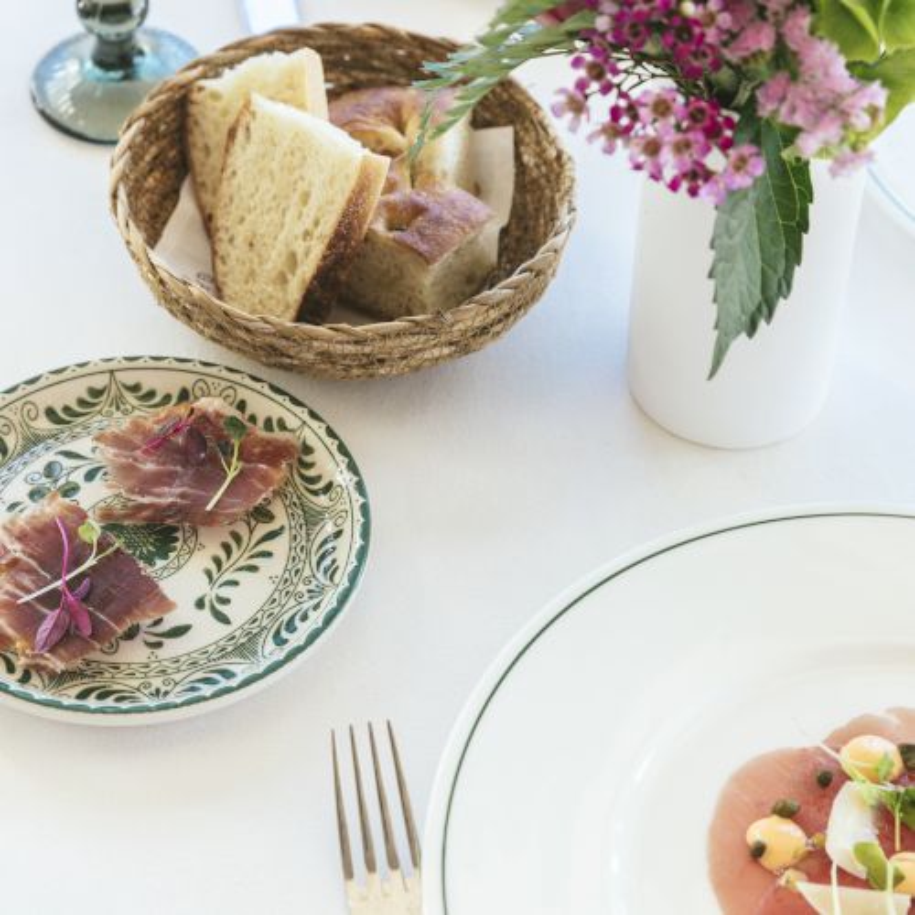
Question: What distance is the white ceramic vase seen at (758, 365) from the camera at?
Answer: roughly 86.8 cm

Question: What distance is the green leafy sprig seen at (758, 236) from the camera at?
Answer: roughly 74.9 cm

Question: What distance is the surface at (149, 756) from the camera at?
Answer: roughly 79.7 cm

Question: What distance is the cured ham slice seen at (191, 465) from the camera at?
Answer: roughly 87.2 cm

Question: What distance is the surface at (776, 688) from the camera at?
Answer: roughly 79.9 cm

